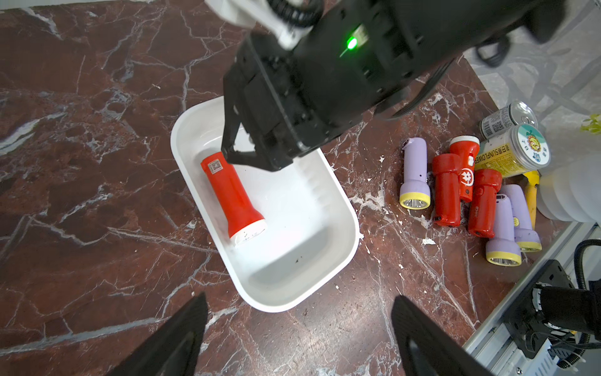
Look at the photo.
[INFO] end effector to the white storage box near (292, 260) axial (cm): 16
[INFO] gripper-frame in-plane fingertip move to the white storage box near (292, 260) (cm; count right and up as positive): -1, -14
